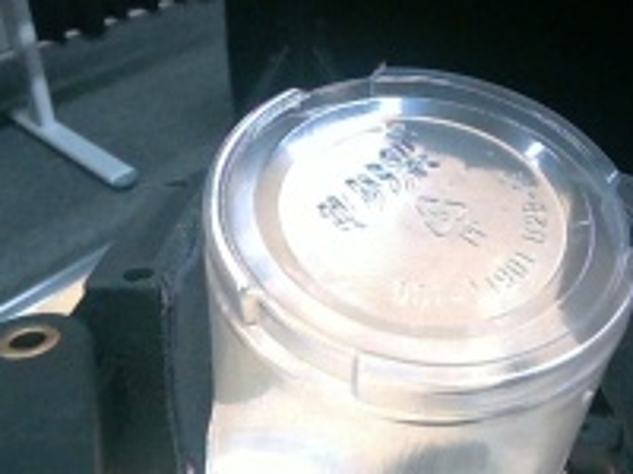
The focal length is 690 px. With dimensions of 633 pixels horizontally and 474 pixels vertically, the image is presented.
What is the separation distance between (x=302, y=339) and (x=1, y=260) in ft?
4.886

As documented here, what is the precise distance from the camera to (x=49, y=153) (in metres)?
1.741

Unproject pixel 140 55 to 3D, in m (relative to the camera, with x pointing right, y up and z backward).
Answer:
(-0.567, 0.590, -2.213)

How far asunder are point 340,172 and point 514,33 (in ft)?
3.402

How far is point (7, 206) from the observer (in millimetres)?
1557

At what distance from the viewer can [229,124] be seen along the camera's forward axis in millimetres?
1870

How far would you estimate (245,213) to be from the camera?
0.268ft

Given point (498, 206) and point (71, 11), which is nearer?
point (498, 206)

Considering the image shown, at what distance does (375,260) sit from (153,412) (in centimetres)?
3.0

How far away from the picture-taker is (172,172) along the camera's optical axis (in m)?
1.682

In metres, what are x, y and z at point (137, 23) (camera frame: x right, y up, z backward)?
(-0.638, 0.765, -2.438)

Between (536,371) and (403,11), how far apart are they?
1.193 metres

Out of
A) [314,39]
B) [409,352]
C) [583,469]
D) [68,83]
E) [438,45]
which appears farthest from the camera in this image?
[68,83]

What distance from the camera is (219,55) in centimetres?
222.7

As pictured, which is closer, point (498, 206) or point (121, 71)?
point (498, 206)

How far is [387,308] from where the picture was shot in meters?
0.074

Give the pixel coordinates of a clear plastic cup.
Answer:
[413,292]

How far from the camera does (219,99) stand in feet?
6.531
